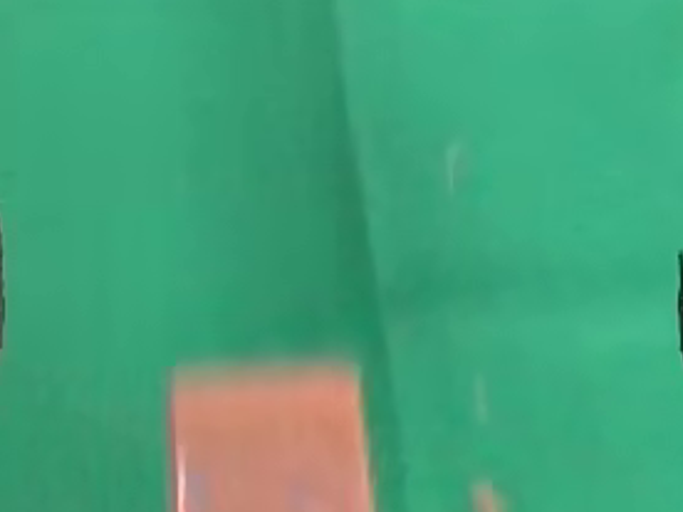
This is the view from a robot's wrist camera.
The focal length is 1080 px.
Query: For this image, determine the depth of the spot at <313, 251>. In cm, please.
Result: 58.8 cm
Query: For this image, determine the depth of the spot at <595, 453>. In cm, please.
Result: 54.7 cm
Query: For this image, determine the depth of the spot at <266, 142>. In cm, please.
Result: 62.0 cm
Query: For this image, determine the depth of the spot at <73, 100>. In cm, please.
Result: 62.5 cm
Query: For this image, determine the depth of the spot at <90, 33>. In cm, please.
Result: 64.8 cm
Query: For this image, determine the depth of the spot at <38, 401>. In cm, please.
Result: 53.9 cm
